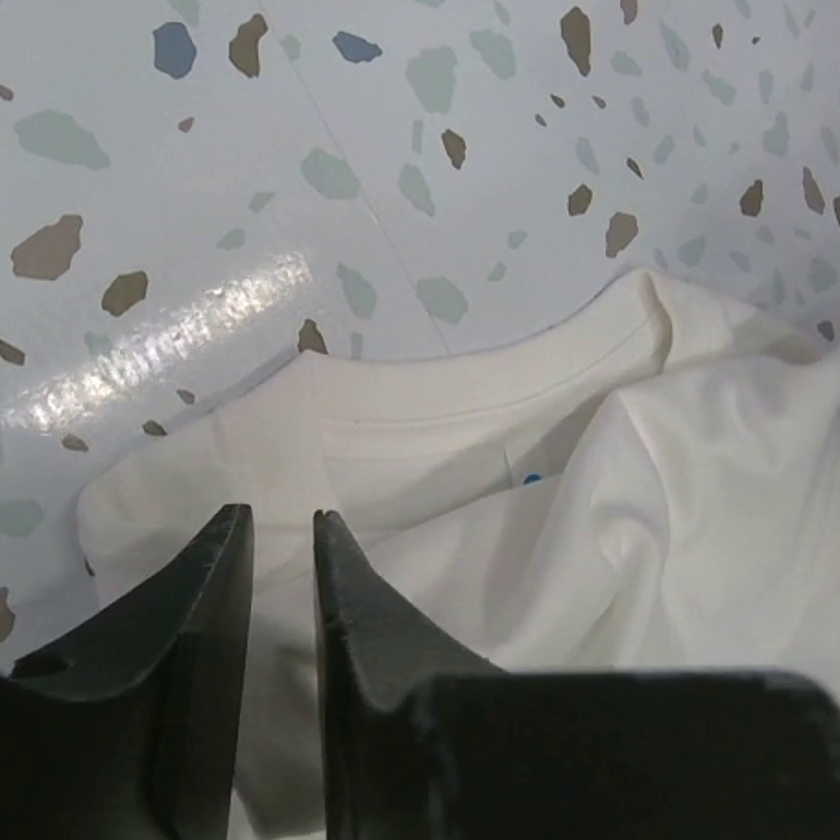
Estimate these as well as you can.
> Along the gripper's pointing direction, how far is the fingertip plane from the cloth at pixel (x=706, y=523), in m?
0.046 meters forward.
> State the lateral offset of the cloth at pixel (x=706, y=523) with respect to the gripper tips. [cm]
From here, 13.5 centimeters right.
